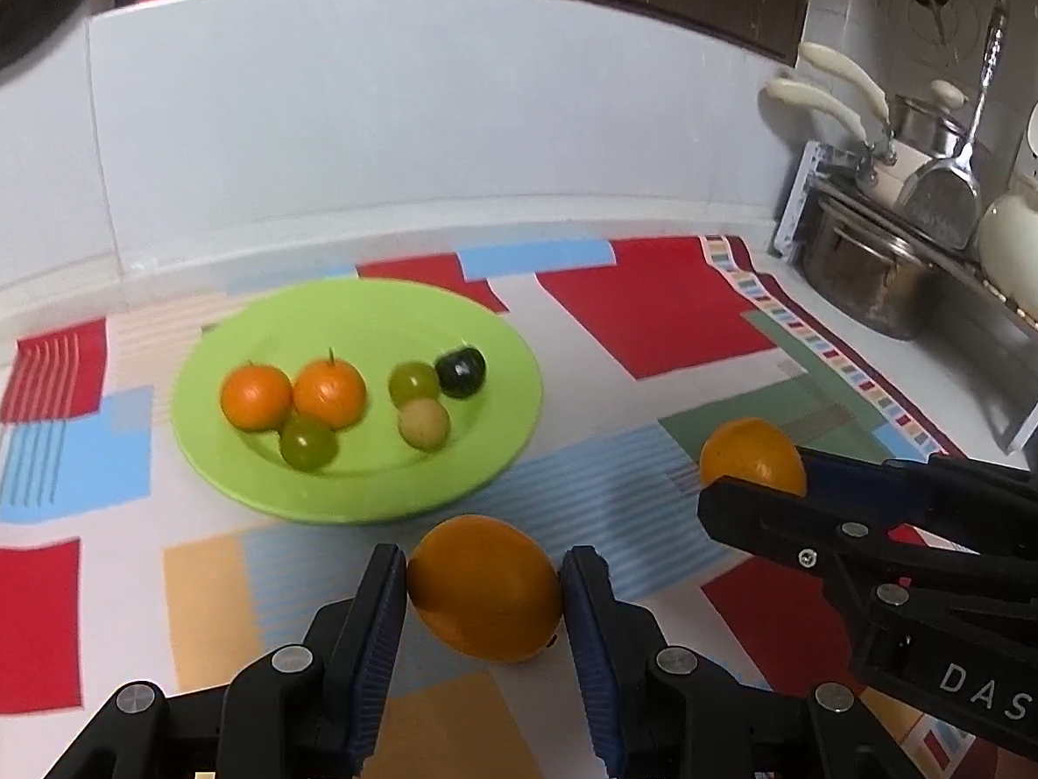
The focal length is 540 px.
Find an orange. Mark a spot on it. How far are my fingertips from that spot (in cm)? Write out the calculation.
Where the fingertips would meet: pixel (482, 562), depth ≈ 13.1 cm
Orange: pixel (482, 585), depth ≈ 11.1 cm
Forward = object depth − fingertip depth = 11.1 − 13.1 = -2.0 cm
Right of the fingertips ≈ 0.0 cm
Down from the fingertips ≈ 0.0 cm
Straight-line distance = √(forward² + right² + down²) = √((-2.0)² + 0.0² + 0.0²) = 2.0 cm
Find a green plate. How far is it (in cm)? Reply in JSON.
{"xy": [380, 324], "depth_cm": 36.3}
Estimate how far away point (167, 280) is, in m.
0.347
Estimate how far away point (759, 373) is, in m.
0.387
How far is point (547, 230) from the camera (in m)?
0.462
